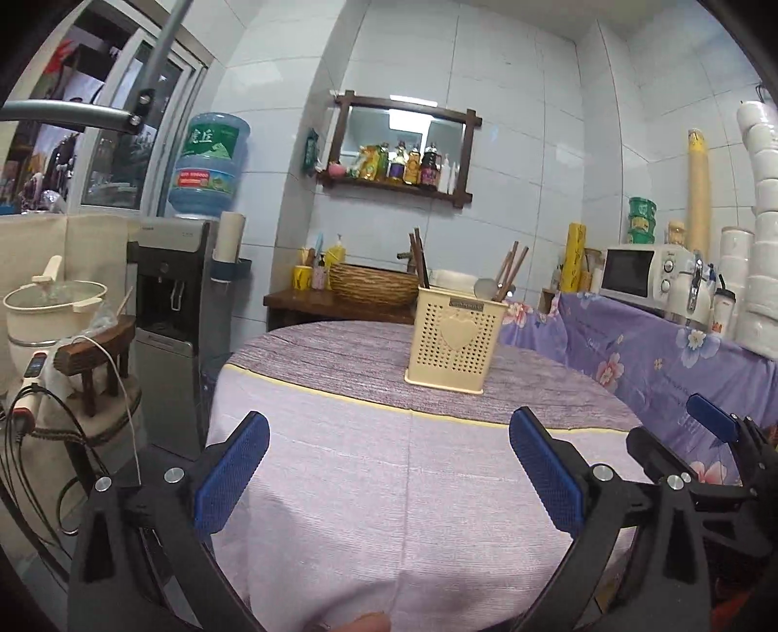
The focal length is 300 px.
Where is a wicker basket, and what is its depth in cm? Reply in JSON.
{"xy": [360, 284], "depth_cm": 105.4}
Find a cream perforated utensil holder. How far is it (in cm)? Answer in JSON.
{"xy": [455, 327], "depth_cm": 44.3}
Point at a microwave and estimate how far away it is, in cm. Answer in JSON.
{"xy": [638, 272], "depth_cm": 84.1}
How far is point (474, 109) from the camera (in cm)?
125.8
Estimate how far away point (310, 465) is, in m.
0.24
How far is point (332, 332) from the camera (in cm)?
68.3
